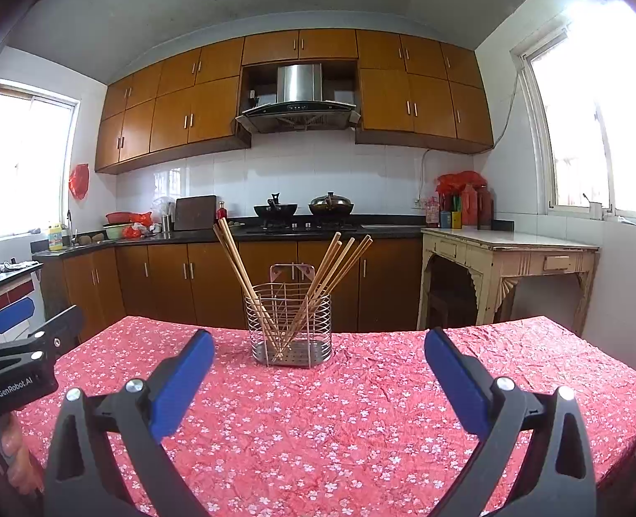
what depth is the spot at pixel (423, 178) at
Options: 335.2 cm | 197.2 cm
197.2 cm

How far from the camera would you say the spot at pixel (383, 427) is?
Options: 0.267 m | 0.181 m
0.267 m

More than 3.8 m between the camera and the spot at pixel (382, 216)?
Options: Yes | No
No

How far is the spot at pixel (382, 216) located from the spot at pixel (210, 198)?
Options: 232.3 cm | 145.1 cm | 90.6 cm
145.1 cm

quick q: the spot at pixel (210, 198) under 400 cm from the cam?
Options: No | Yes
Yes

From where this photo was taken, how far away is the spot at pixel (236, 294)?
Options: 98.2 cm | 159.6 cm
159.6 cm

